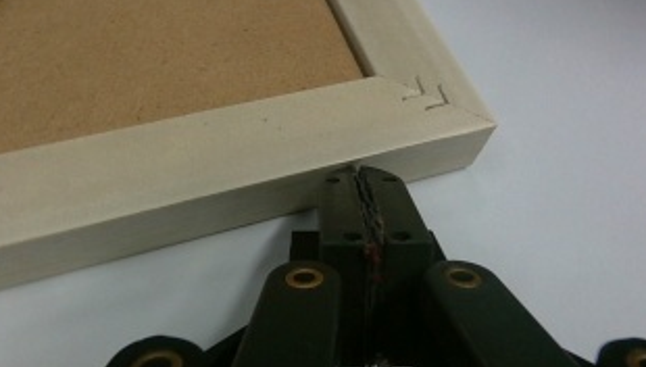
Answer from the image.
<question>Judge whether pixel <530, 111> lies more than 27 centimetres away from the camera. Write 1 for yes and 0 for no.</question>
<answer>0</answer>
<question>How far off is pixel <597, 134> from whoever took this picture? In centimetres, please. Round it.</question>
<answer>18 centimetres</answer>
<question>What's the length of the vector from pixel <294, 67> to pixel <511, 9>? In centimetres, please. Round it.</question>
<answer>11 centimetres</answer>
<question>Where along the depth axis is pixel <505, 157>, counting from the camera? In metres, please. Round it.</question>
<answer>0.17 metres</answer>
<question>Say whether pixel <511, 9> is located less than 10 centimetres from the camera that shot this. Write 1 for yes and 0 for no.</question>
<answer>0</answer>
